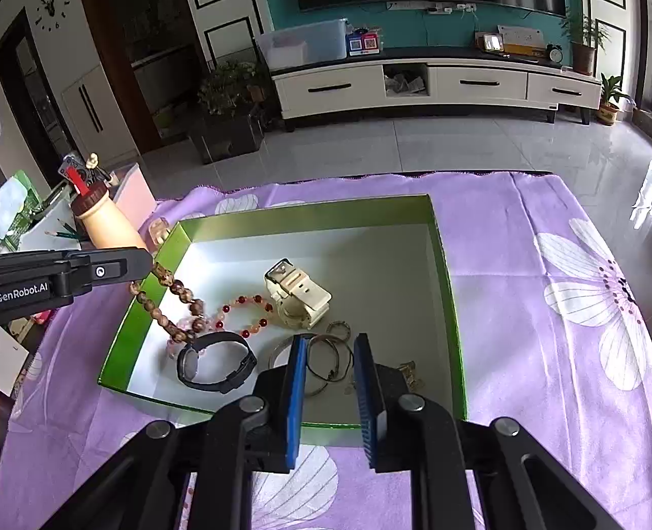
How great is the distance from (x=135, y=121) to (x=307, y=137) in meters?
1.638

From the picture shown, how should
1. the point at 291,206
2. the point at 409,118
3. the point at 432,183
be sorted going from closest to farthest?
the point at 291,206, the point at 432,183, the point at 409,118

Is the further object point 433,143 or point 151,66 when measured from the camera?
point 151,66

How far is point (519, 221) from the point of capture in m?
0.327

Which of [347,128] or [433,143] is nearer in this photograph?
[433,143]

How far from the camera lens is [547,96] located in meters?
1.281

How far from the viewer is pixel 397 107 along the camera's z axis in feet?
5.205

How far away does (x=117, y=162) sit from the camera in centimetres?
229.3

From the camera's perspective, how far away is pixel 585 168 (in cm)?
107.5

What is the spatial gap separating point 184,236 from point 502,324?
348 mm

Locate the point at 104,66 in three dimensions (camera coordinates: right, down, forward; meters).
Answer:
(-1.745, -1.549, 1.604)

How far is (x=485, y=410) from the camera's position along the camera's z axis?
0.655ft

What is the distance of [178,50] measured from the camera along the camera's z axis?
2.535 meters

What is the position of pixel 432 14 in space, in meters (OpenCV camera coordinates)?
(0.616, -1.478, 1.323)

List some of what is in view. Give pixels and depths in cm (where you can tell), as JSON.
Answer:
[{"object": "purple flowered cloth", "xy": [566, 300], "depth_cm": 24.1}, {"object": "cream watch", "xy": [297, 295], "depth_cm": 24.4}, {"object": "green box", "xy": [439, 262]}, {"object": "red bead bracelet", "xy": [246, 313]}, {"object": "brown cap", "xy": [89, 200], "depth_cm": 31.8}, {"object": "black band", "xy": [215, 364]}]

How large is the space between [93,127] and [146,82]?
66.2cm

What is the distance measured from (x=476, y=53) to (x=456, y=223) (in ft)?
5.418

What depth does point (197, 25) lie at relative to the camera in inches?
56.81
